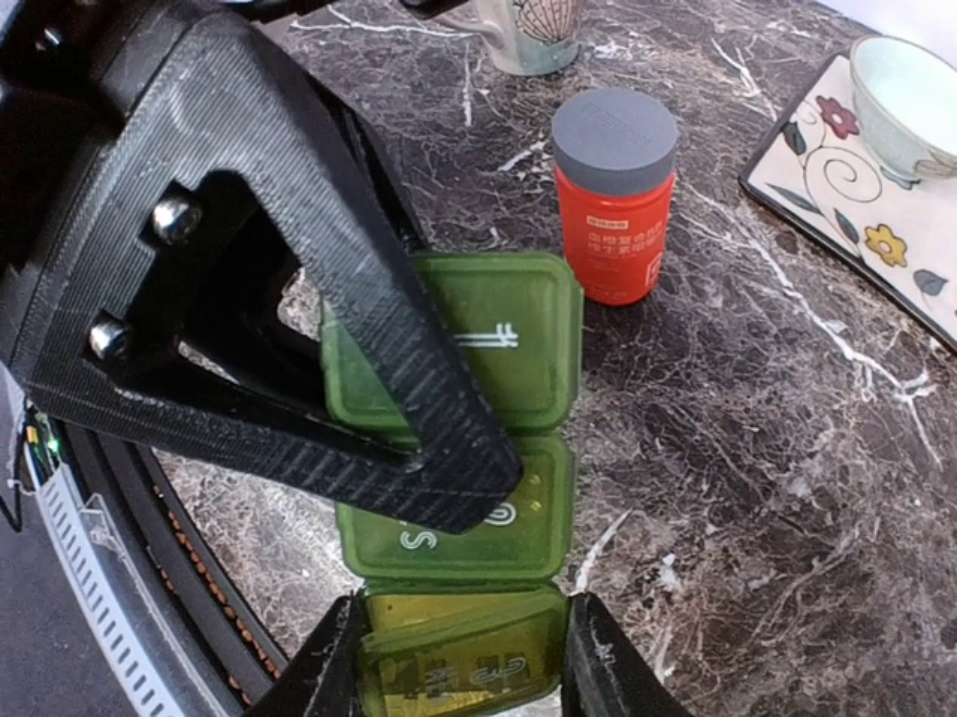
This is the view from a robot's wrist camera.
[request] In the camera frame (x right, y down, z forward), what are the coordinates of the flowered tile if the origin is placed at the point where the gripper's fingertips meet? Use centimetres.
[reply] (26.9, -13.7, 14.6)
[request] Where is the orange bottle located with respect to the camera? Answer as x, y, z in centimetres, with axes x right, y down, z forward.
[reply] (5.9, -8.7, 18.1)
